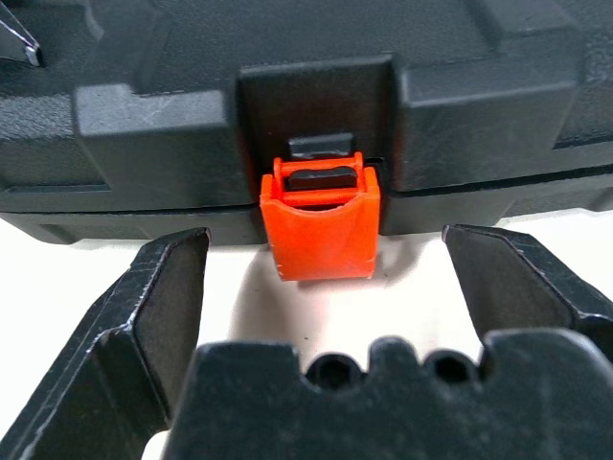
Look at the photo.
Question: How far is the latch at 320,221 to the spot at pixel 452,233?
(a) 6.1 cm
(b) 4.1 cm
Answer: (b) 4.1 cm

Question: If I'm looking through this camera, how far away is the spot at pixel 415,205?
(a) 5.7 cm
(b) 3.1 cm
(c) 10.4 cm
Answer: (c) 10.4 cm

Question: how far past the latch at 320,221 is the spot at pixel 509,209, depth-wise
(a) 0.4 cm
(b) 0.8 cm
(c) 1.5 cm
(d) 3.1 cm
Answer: (d) 3.1 cm

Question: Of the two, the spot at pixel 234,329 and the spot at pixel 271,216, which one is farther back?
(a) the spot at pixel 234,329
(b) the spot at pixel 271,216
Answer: (a) the spot at pixel 234,329

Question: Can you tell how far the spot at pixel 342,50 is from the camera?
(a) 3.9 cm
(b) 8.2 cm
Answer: (b) 8.2 cm

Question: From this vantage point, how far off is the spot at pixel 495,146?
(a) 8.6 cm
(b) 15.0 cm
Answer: (a) 8.6 cm

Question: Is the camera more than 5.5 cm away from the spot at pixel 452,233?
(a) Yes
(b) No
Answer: (a) Yes

